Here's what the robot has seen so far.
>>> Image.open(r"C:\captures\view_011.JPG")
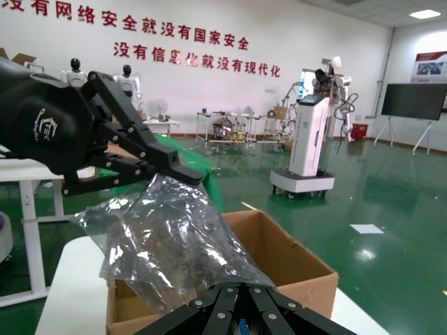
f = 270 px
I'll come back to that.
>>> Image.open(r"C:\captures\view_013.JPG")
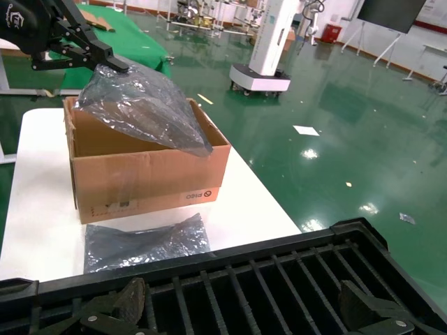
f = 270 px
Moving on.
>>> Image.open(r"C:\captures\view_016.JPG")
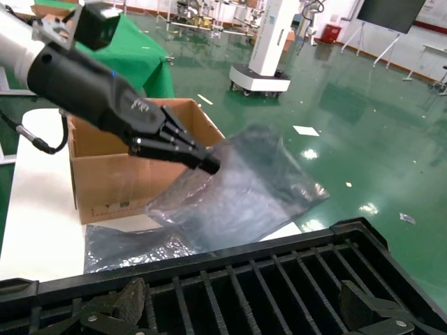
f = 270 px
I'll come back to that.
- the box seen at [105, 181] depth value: 0.51m.
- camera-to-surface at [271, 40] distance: 3.03m.
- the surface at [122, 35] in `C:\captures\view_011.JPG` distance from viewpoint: 5.36m.
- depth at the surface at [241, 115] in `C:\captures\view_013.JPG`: 2.91m.
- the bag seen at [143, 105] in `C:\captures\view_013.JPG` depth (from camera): 0.33m.
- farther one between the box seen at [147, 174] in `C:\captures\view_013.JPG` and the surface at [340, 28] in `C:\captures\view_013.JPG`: The surface at [340, 28] in `C:\captures\view_013.JPG`.
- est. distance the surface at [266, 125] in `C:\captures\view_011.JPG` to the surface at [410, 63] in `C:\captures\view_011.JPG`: 4.03m.
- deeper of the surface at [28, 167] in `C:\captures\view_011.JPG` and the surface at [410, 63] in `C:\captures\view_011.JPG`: The surface at [410, 63] in `C:\captures\view_011.JPG`.
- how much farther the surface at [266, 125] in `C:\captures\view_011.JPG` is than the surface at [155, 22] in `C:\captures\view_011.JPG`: 1.07m.
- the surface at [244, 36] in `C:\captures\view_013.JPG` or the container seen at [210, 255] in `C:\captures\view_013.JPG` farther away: The surface at [244, 36] in `C:\captures\view_013.JPG`.
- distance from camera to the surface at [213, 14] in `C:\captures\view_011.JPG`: 5.78m.
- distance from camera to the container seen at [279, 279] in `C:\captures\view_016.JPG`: 0.41m.
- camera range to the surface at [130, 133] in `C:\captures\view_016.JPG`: 0.31m.
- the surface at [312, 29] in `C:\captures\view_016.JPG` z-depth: 3.09m.
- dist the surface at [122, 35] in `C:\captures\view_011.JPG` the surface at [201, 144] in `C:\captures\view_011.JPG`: 2.65m.
